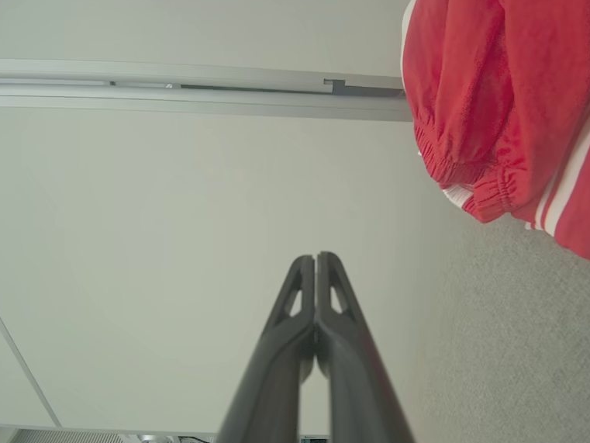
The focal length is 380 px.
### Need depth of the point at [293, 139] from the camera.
653 millimeters

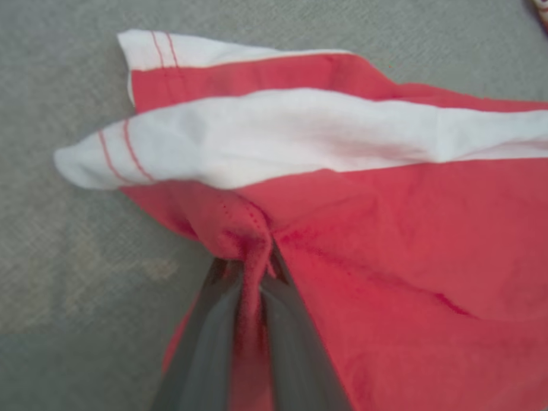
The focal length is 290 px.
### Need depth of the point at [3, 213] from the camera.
88 millimeters

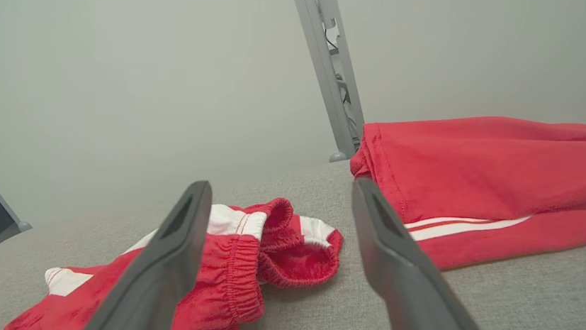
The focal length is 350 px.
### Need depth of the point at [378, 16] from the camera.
600 millimeters

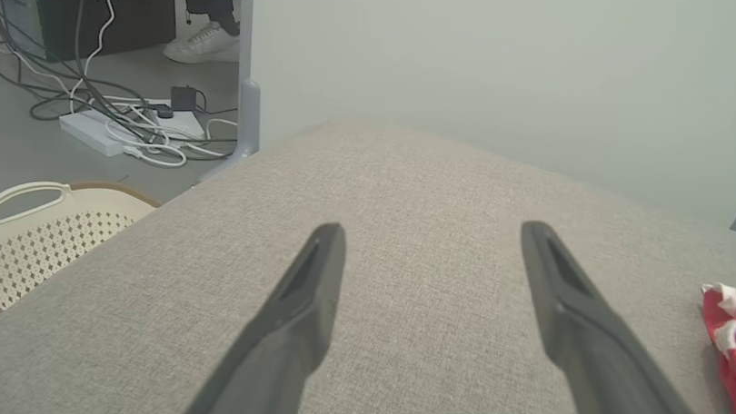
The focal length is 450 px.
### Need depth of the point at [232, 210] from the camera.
348 millimeters

